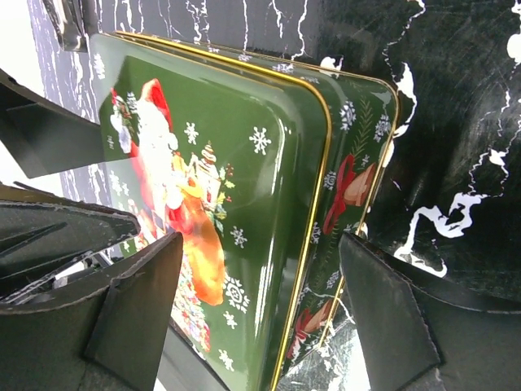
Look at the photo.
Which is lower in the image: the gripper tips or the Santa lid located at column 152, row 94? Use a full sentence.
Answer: The gripper tips are lower in the image.
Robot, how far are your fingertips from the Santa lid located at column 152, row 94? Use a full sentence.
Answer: The straight-line distance between the gripper tips and the Santa lid located at column 152, row 94 is 8.2 centimetres.
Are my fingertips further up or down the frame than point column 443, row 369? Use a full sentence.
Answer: The fingertips are further up in the frame.
